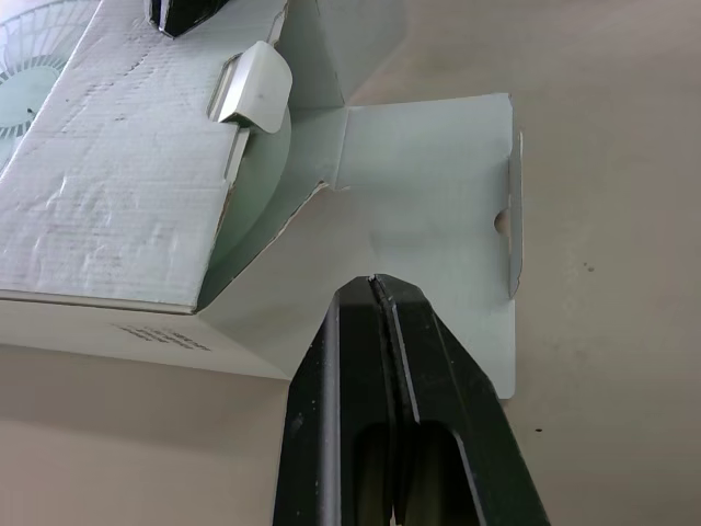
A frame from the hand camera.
in the picture how much farther away point 440,187 is than point 607,318
(Unit: millimeters) -> 39 millimetres
in the picture how much farther away point 592,332 is than point 41,172
(Unit: millimeters) -> 28 millimetres
in the picture how much farther away point 553,329 is than point 239,41
(Unit: millimeters) -> 21 millimetres
Using depth, how far is point 41,172 from point 607,318? (Unit: millimeters) -> 201 millimetres
how far is point 592,332 from point 440,187 in real life
(Unit: millimeters) -> 88 millimetres
Give the depth of point 600,294 relative to the camera. (Unit: millimeters) -> 165 millimetres
